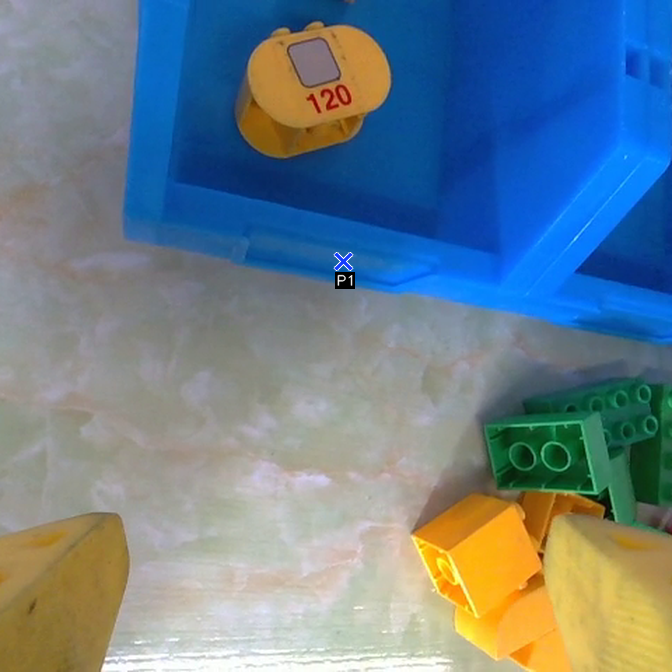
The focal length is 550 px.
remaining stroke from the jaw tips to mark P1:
12.6 centimeters
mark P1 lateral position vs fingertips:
Right 0.2 centimeters
